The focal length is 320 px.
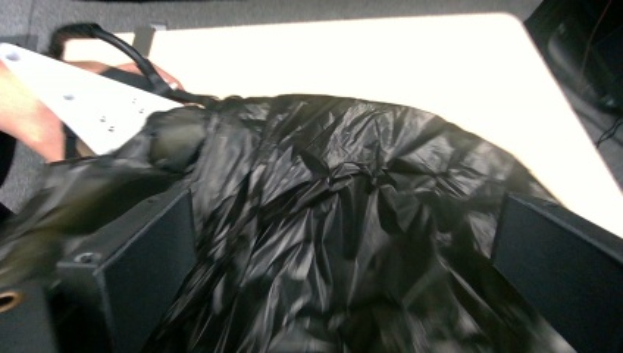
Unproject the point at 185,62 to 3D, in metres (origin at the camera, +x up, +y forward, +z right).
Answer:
(0.133, 0.371, -0.146)

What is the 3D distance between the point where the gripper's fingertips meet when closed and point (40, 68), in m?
0.183

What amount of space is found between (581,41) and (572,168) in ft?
4.236

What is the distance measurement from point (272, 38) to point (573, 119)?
39.0cm

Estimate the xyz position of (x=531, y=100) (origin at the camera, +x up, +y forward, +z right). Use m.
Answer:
(0.096, 0.402, 0.279)

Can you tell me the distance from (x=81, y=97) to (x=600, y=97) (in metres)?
1.754

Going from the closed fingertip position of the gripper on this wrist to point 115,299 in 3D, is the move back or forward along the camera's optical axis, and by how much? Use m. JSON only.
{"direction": "back", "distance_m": 0.054}

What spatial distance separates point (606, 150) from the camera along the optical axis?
1.262 meters

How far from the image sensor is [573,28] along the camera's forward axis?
4.132ft

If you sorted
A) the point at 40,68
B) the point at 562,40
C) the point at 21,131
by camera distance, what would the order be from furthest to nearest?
1. the point at 562,40
2. the point at 21,131
3. the point at 40,68

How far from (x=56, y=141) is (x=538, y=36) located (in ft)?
5.385

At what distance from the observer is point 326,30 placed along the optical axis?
1.365ft

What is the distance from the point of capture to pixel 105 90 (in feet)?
0.641

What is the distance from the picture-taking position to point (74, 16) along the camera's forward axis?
1.174m

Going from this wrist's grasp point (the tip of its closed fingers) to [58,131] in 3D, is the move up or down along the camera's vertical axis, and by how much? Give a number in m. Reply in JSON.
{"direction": "up", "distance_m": 0.038}

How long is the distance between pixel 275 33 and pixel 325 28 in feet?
0.217

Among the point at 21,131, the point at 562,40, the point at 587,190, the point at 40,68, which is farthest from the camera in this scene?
the point at 562,40

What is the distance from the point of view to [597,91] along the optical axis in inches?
51.32

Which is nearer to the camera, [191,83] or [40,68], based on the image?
[40,68]

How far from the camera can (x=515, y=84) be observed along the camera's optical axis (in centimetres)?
41.0

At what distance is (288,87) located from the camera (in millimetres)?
372

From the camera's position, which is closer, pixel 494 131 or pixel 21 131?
pixel 21 131

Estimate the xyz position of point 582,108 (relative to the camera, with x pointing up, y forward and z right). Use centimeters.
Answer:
(28.8, 133.7, 114.5)

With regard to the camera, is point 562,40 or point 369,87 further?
point 562,40

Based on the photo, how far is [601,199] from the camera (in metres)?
0.354

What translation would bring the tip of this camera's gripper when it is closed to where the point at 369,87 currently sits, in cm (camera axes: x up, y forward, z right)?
(11.3, 27.0, 6.1)

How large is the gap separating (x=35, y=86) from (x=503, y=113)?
17.41 inches
